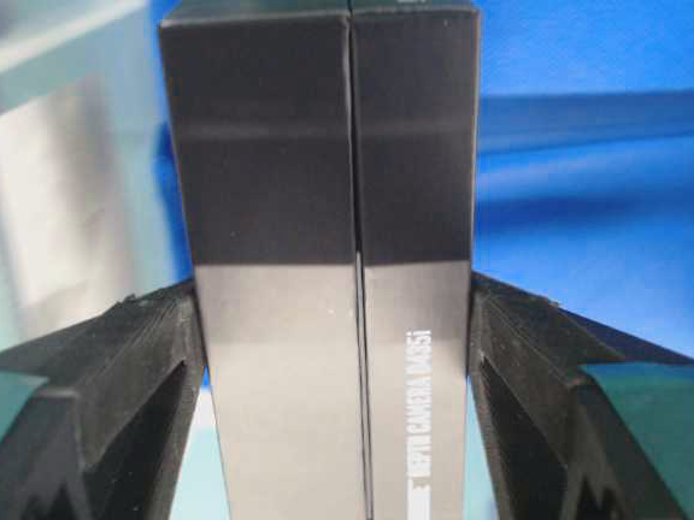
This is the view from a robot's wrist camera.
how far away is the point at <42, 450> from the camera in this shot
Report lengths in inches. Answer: 3.5 inches or so.
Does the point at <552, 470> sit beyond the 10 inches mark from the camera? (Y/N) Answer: N
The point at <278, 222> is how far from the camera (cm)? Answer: Depth: 13.7 centimeters.
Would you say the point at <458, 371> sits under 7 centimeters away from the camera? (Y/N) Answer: N
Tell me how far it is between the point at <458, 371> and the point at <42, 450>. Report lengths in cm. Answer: That's roughly 8.6 centimeters.
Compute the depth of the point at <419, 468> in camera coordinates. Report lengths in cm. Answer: Close to 16.2 centimeters.
